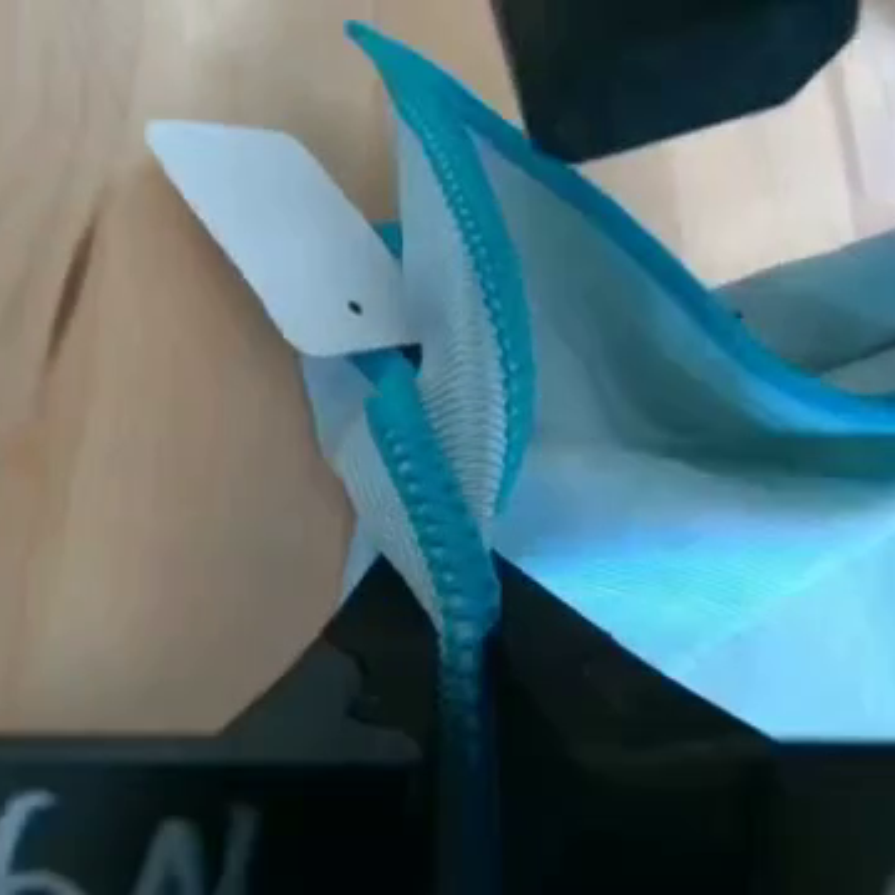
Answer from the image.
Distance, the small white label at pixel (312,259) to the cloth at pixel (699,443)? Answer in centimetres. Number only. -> 8.7
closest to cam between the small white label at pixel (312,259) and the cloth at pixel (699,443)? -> small white label
